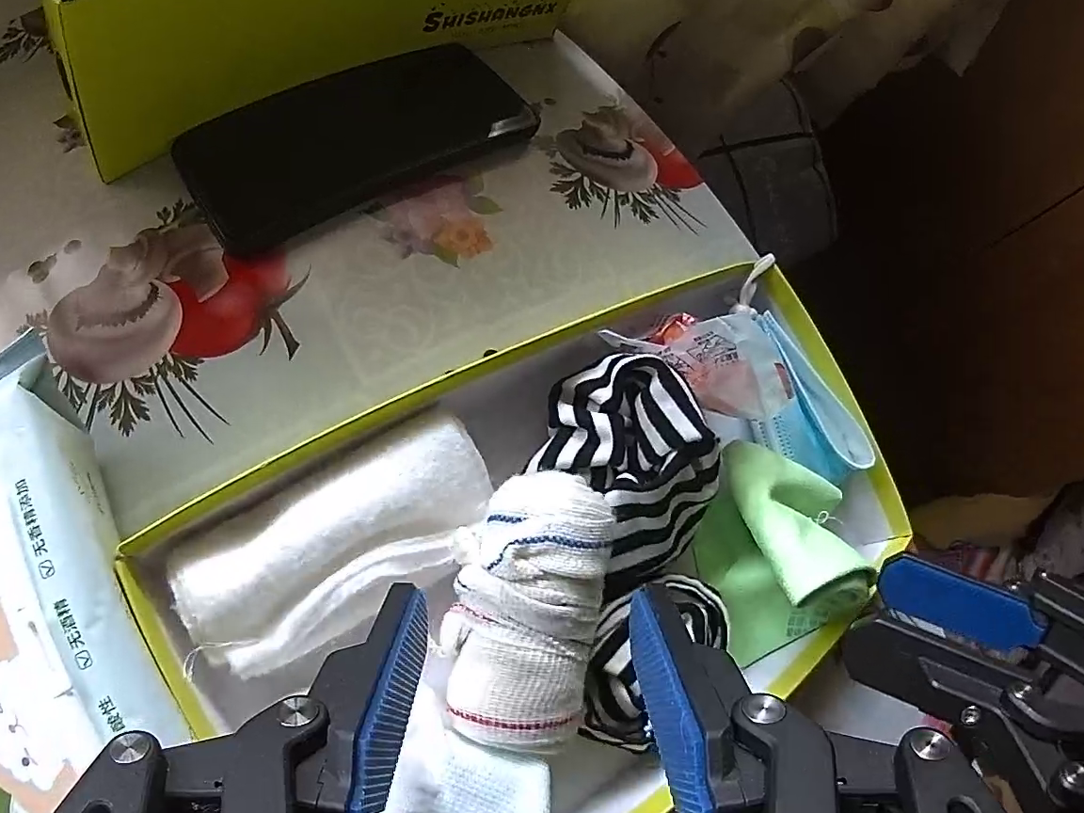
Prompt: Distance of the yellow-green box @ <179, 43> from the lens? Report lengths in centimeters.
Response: 14.7 centimeters

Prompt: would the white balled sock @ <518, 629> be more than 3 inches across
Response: no

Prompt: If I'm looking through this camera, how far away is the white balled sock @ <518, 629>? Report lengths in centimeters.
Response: 14.8 centimeters

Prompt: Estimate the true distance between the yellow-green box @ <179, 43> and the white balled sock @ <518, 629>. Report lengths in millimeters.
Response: 238 millimeters

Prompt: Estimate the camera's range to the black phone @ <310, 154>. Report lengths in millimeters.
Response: 207 millimeters

